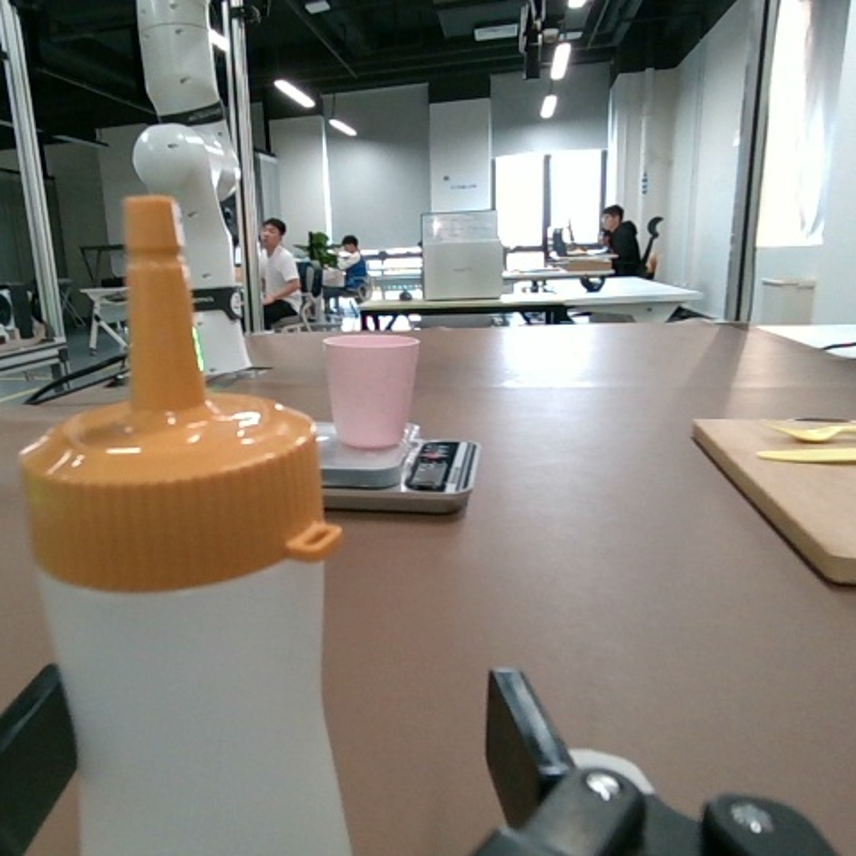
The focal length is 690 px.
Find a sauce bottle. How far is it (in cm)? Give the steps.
Location: (189, 660)
Edges: (34, 555), (323, 514)
Size in the image = sqrt((323 - 34)**2 + (555 - 514)**2) = 292 px
True size ~ 5.2 cm
Distance = focal length * true size / size in the image = 690 * 5.2 / 292 = 12.3 cm
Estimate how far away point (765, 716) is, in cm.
27.7
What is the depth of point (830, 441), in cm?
57.9
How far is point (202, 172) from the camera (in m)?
1.013
